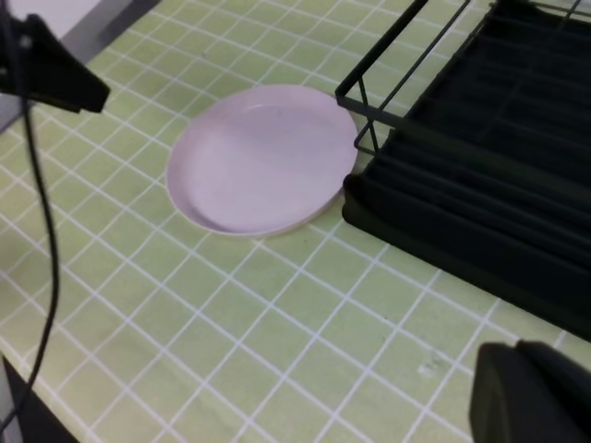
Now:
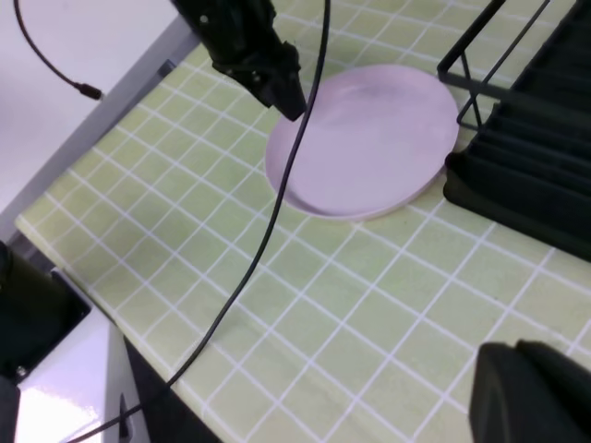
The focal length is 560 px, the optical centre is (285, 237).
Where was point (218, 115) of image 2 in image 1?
[119, 124]
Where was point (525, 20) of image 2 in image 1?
[422, 51]
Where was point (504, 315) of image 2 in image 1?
[393, 334]
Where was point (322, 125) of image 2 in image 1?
[227, 140]
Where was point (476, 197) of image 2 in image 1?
[370, 219]
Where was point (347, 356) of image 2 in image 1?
[242, 377]
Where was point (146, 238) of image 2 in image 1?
[34, 251]
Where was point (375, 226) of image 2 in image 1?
[276, 244]
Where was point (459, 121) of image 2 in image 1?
[356, 145]
